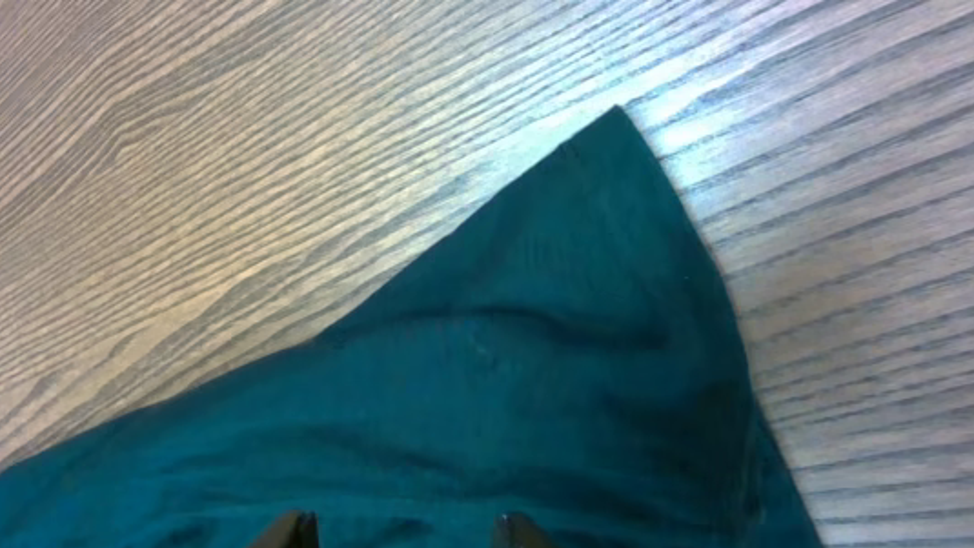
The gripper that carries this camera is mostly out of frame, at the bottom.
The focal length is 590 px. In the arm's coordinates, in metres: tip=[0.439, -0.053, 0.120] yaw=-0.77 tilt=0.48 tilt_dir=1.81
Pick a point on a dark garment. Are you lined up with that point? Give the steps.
Dark garment: at (525, 385)
Going straight down, the gripper lands at: (541, 372)
Error right in the picture ≈ -0.006 m
Error up in the picture ≈ -0.004 m
Picture right, in the arm's axes = (cos(yaw), sin(yaw)) = (cos(-0.77), sin(-0.77)) = (0.718, -0.696)
Picture up, in the arm's axes = (-sin(yaw), cos(yaw)) = (0.696, 0.718)
Move = error right × picture right + error up × picture up = -0.006 × (0.718, -0.696) + (-0.004) × (0.696, 0.718) = (-0.007, 0.001) m
Goal = tip + move = (0.439, -0.053) + (-0.007, 0.001) = (0.432, -0.052) m
Distance to move = √((-0.007)² + 0.001²) = 0.007 m
Lined up (within 0.02 m)? 0.007 < 0.02, so yes
